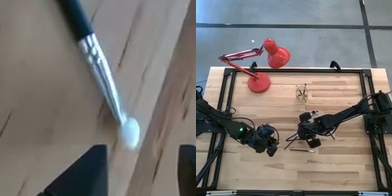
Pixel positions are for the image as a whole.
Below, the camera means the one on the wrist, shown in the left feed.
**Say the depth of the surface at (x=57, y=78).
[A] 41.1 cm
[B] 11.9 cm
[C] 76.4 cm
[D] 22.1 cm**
[B] 11.9 cm

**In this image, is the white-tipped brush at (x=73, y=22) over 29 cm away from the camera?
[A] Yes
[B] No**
[B] No

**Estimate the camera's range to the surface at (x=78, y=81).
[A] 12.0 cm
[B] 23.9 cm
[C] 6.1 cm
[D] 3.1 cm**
[A] 12.0 cm

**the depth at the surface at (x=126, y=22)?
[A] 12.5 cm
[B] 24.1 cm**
[A] 12.5 cm

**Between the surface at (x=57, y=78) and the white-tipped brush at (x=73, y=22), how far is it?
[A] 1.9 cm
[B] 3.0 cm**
[A] 1.9 cm

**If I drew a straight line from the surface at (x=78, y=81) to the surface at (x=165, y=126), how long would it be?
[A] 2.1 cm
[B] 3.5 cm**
[B] 3.5 cm

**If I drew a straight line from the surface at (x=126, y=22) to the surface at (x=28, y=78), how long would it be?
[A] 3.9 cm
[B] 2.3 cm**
[A] 3.9 cm

